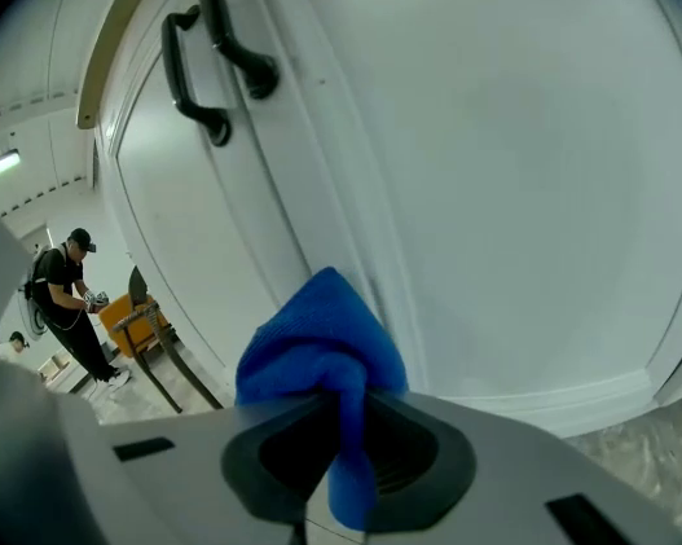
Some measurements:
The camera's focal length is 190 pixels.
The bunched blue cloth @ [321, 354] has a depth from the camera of 0.098 m.
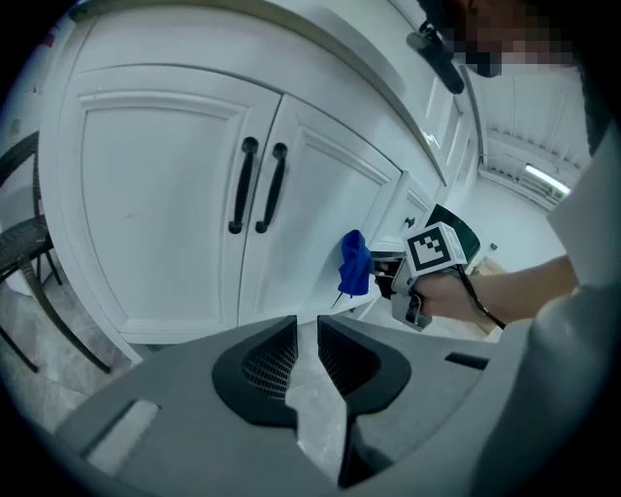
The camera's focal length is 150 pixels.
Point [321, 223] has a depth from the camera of 0.263 m.
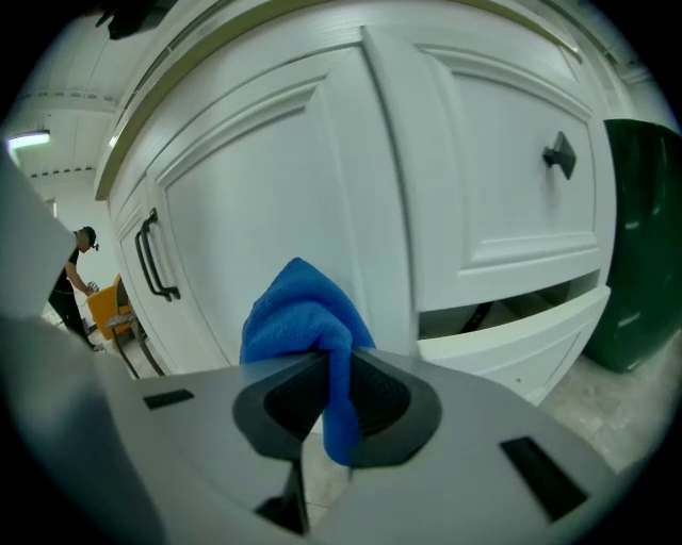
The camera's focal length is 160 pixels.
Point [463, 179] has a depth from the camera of 0.083 m.
